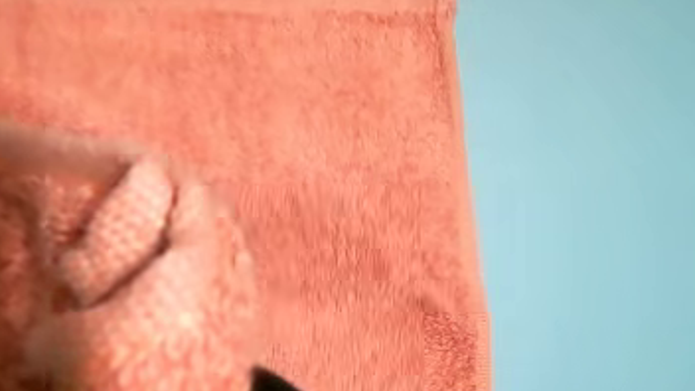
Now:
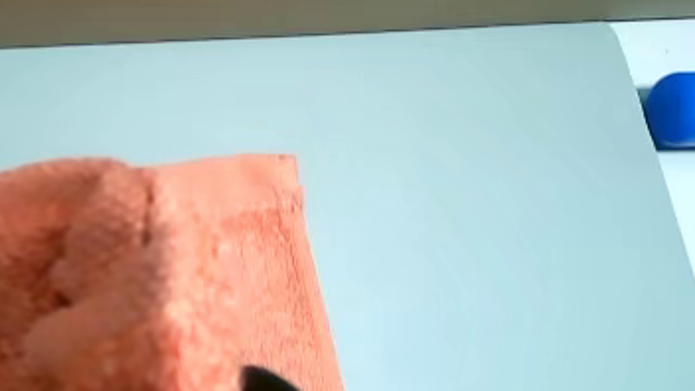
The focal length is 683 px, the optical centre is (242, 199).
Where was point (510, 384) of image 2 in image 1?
[596, 179]
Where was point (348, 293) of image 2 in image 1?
[479, 90]
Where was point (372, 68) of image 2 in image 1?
out of view
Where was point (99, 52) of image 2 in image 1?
out of view
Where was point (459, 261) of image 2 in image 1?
[573, 79]
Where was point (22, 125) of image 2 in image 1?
out of view
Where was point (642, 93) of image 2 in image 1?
out of view
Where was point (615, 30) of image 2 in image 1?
out of view
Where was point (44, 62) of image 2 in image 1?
out of view
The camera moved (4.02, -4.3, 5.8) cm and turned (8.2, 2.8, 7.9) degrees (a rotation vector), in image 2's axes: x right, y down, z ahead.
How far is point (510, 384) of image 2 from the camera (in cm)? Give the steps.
Match in image 1: (596, 179)
Lens distortion: small
Without the rotation = (596, 179) rotated by (-8.2, -2.8, -7.9) degrees = (556, 231)
Parallax in y = 231 - 384 = -153 px
Pixels from centre = 231 - 199 = 32 px
Depth = (focal length · move down - pixels from centre · move ahead) / parallax = (683 · (-4.3) - 32 · 5.8) / (-153) = (-2936.9 - 185.6) / (-153) = -3122.5 / (-153) = 20.4 cm
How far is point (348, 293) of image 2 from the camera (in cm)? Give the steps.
Match in image 1: (479, 90)
Lens distortion: small
Without the rotation = (479, 90) rotated by (-8.2, -2.8, -7.9) degrees = (429, 161)
Parallax in y = 161 - 293 = -132 px
Pixels from centre = 161 - 199 = -38 px
Depth = (focal length · move down - pixels from centre · move ahead) / parallax = (683 · (-4.3) - (-38) · 5.8) / (-132) = (-2936.9 - (-220.4)) / (-132) = -2716.5 / (-132) = 20.6 cm
